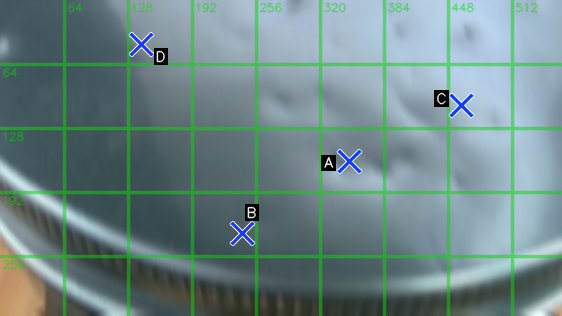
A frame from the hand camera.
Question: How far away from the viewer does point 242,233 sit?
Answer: about 5.3 cm

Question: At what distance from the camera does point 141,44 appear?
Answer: about 6.5 cm

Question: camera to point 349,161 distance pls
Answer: about 5.7 cm

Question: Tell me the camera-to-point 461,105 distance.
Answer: about 6.1 cm

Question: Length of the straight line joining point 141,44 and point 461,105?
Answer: about 3.3 cm

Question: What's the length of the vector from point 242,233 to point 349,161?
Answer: about 1.2 cm

